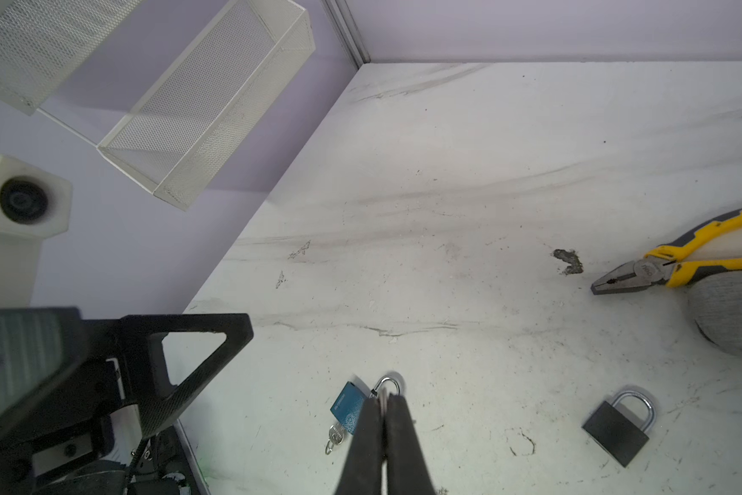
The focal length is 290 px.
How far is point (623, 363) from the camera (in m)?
0.242
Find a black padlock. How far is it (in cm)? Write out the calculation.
Location: (620, 437)
Opposite edges: (602, 447), (647, 398)
Apparent size = √((647 − 602)² + (447 − 398)²) = 67 px
Physical size ≈ 5.2 cm
Depth = focal length × physical size / apparent size = 290 × 5.2 / 67 = 22.5 cm
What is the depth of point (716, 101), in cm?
30.1
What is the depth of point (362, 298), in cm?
38.1
